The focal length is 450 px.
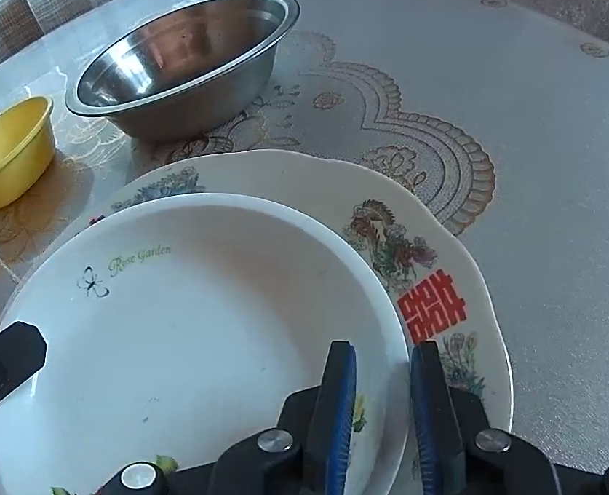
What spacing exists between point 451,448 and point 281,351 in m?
0.088

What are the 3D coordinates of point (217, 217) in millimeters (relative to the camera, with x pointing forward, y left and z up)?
(172, 34, 11)

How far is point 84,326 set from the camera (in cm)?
16.6

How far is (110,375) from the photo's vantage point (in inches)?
6.26

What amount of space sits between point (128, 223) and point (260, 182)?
5.9 centimetres

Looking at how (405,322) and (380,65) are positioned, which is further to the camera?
(380,65)

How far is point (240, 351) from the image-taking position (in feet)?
0.522

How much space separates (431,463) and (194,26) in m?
0.352

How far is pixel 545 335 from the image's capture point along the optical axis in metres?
0.155

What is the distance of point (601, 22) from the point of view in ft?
3.263

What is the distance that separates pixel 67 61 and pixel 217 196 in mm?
482

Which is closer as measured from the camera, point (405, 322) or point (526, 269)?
point (405, 322)

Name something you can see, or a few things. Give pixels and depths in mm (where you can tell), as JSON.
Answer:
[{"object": "yellow bowl", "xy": [4, 153]}, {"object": "white plate", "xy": [189, 331], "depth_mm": 166}, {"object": "patterned plate", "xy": [429, 279], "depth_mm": 141}, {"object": "steel bowl", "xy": [185, 68], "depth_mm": 334}]

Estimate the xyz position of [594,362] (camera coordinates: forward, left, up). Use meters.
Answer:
(0.142, -0.110, -0.046)

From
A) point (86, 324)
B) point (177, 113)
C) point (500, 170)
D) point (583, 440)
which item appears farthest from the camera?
point (177, 113)

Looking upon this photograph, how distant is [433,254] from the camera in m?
0.145

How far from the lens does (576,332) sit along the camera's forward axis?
5.98 inches

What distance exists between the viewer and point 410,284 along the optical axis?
145 millimetres
